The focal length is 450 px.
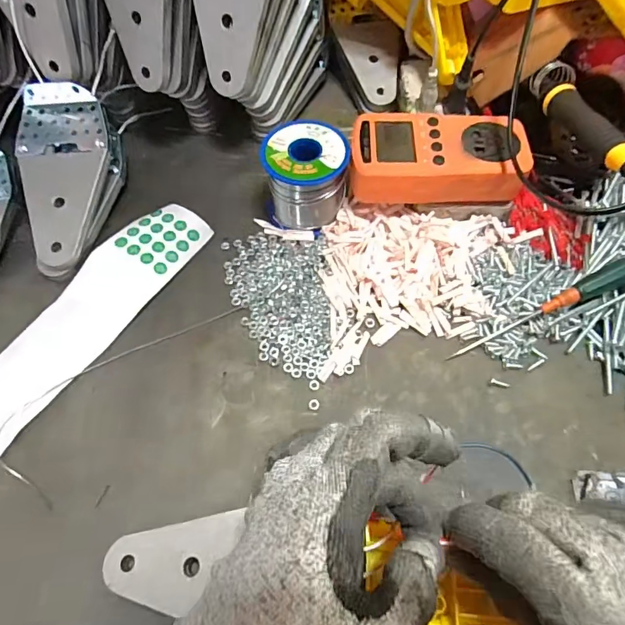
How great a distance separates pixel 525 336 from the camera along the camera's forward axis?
0.323m

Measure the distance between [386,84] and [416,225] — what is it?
0.168m

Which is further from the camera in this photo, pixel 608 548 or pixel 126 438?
pixel 126 438

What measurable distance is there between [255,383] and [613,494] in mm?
233

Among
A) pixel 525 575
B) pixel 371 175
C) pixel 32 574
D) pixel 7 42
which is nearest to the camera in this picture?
pixel 525 575

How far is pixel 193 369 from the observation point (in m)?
0.313

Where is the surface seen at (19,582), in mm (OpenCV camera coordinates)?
(-166, 153, 254)

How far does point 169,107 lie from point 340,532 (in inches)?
16.67

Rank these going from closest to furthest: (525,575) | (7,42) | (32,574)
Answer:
1. (525,575)
2. (32,574)
3. (7,42)

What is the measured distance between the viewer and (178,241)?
357mm

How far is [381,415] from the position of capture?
18.7 cm

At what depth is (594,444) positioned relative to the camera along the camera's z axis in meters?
0.290

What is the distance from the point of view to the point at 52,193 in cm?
34.6

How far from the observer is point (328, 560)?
0.159 metres

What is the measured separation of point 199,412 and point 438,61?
1.092 ft

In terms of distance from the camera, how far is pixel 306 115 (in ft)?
1.487

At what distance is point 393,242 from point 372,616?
0.254 metres

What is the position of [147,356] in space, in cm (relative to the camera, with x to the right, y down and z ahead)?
(-11.6, 3.1, 31.6)

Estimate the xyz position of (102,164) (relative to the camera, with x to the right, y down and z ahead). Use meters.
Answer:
(-0.165, -0.116, 0.352)

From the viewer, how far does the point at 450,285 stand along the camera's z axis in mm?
331

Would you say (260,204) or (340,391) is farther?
(260,204)

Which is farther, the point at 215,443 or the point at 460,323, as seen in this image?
the point at 460,323

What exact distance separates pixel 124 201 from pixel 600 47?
16.45 inches
